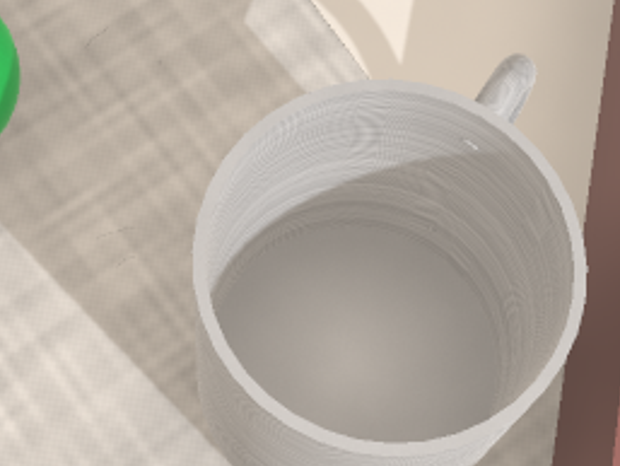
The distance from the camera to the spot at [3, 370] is 0.42 m.
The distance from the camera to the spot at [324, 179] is 0.40 m.
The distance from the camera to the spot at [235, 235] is 0.39 m.
